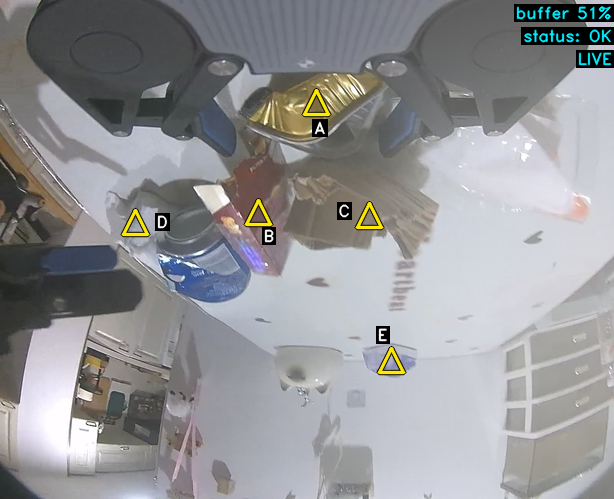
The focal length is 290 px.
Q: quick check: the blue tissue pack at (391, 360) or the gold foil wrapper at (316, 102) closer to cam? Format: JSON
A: {"value": "gold foil wrapper"}
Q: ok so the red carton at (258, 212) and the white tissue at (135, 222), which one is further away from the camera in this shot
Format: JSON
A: {"value": "white tissue"}
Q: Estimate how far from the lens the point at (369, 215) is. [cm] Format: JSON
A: {"value_cm": 16.3}
